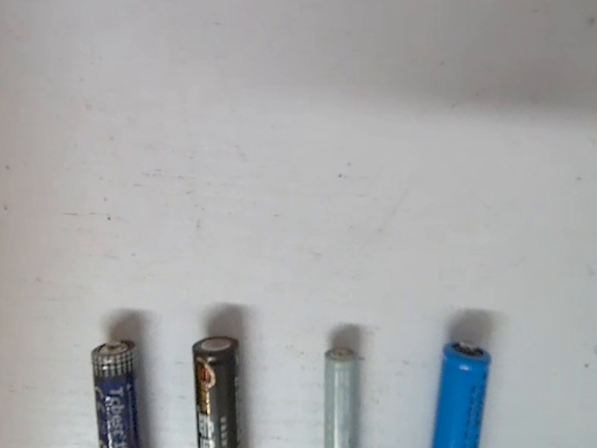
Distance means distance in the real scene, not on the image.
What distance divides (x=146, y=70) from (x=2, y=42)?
4.6 centimetres

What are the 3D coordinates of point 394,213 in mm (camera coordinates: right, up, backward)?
(29, 3, -180)

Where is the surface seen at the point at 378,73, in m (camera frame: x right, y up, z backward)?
(0.024, 0.042, -0.174)

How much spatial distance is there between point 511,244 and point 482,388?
4.1 cm

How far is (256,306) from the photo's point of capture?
18.6 cm

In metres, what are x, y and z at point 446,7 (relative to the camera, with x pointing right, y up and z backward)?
(0.044, 0.060, -0.170)

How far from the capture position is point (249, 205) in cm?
18.1

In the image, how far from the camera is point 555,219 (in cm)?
17.8

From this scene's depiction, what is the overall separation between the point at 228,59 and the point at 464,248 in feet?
0.29

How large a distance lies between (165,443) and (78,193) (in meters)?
0.08

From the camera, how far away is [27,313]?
0.19m

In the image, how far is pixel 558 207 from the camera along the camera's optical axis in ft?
0.58

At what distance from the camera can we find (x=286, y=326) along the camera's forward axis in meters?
0.19

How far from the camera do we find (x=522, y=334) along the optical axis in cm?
18.4

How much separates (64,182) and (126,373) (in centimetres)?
5.8

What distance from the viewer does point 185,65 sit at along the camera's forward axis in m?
0.18

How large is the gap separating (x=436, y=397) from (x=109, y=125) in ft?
0.42

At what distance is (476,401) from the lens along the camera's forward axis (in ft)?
0.57
